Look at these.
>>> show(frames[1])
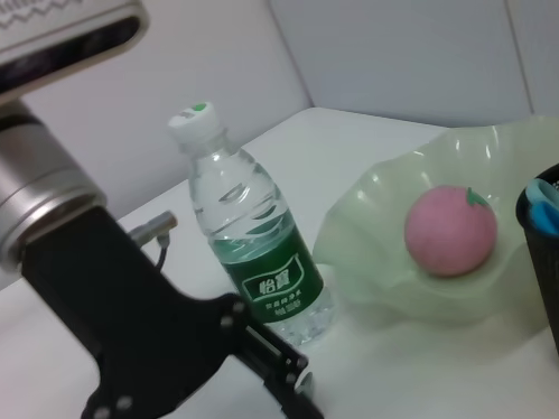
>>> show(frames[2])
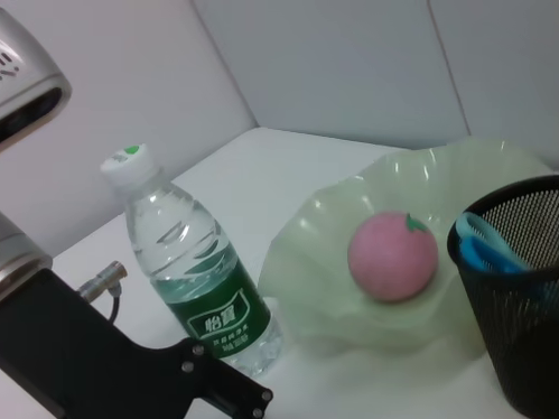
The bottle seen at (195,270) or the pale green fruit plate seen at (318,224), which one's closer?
bottle
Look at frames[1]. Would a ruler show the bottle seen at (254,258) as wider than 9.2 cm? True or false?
false
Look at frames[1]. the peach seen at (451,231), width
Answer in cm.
6.4
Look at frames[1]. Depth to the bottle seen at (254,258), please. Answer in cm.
44.1
